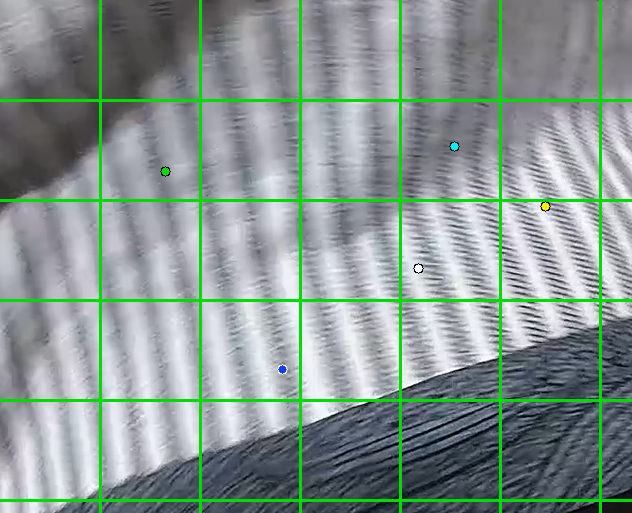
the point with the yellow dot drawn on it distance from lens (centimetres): 22.1
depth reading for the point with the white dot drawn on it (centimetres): 21.1
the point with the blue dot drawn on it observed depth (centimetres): 19.7
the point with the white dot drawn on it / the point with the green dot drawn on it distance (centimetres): 9.6
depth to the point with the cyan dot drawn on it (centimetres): 20.4
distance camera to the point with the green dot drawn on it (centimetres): 18.9
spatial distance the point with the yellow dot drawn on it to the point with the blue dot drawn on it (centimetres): 12.2
